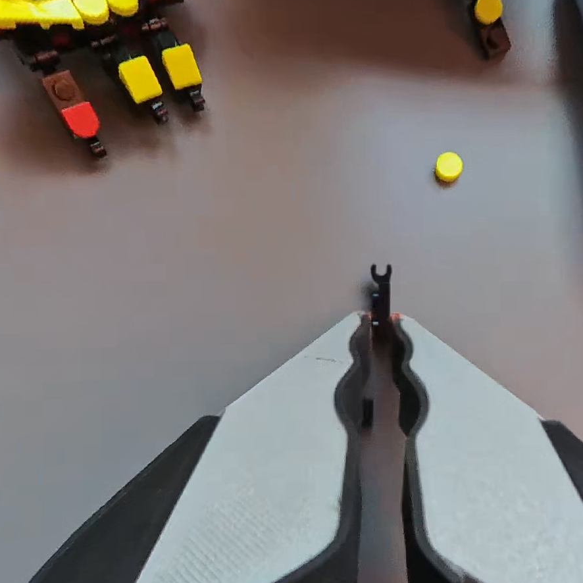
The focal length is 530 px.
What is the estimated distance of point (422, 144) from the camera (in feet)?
0.544

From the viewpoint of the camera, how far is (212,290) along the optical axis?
0.162 metres

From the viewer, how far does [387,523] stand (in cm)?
13.8

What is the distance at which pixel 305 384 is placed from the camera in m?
0.104

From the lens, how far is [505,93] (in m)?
0.167

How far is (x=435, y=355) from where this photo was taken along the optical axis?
0.109 meters
